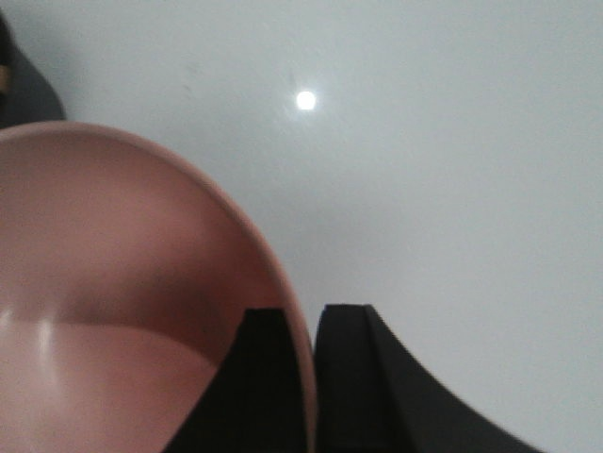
- viewer distance to the surface at (x=425, y=418) (inches): 2.8
- the surface at (x=72, y=52) distance from viewpoint (inches): 13.6
- the surface at (x=553, y=14) depth from viewpoint (inches): 14.8
- the surface at (x=207, y=26) camera range (inches): 14.1
- direct distance the surface at (x=207, y=26)–the surface at (x=584, y=87) (inches): 11.5
- the surface at (x=338, y=82) camera depth (inches): 13.8
